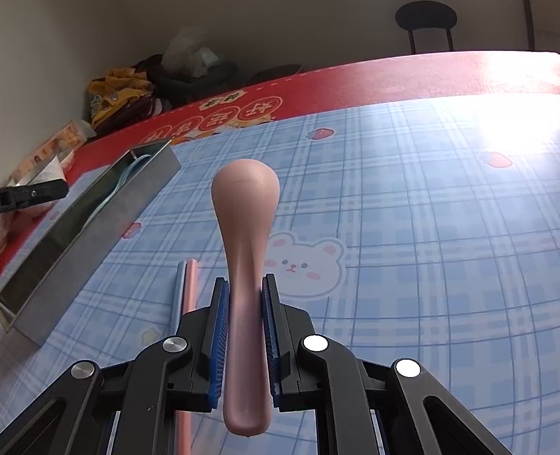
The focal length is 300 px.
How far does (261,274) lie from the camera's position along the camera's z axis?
0.128 m

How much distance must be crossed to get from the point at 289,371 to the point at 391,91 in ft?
1.198

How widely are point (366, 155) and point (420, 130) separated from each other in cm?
6.6

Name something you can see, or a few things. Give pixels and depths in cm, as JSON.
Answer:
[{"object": "pink spoon", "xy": [246, 234], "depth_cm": 13.4}, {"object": "worktop", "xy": [441, 234], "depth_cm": 16.8}]

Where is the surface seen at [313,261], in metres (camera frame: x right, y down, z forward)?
(0.021, 0.021, 0.187)

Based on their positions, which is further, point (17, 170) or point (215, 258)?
point (17, 170)

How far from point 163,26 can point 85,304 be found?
134.1 cm

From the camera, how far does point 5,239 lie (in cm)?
41.1

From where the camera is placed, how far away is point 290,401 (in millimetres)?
68

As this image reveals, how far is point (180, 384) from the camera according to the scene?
6.6 cm

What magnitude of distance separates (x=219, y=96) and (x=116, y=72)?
26.63 inches

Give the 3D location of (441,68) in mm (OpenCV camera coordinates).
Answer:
(249, -230, 350)

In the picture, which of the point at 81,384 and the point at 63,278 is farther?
the point at 63,278

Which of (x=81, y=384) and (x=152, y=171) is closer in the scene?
(x=81, y=384)

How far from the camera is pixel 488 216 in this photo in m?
0.162

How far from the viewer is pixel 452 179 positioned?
7.75 inches

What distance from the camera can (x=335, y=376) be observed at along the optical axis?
6.8 centimetres

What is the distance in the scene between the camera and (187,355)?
0.075m
